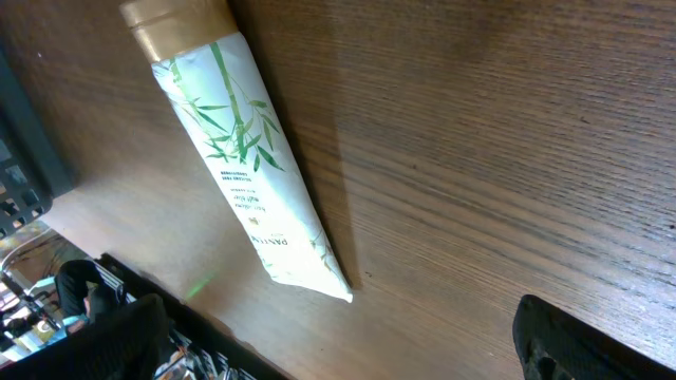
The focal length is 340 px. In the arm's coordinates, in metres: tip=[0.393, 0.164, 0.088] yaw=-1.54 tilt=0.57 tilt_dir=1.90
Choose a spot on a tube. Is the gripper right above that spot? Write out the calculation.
Tube: at (191, 40)
Going straight down, the gripper lands at: (440, 168)
Offset right in the picture ≈ -0.111 m
Offset up in the picture ≈ 0.051 m
Picture right, in the arm's axes = (cos(yaw), sin(yaw)) = (cos(-1.54), sin(-1.54)) = (0.031, -1.000)
Picture up, in the arm's axes = (-sin(yaw), cos(yaw)) = (1.000, 0.031)
Move = offset right × picture right + offset up × picture up = -0.111 × (0.031, -1.000) + 0.051 × (1.000, 0.031) = (0.048, 0.113) m
Goal = tip + move = (0.393, 0.164) + (0.048, 0.113) = (0.441, 0.277) m
Distance to move = √(0.048² + 0.113²) = 0.123 m
Lined up (within 0.02 m)? 0.123 ≥ 0.02, so no
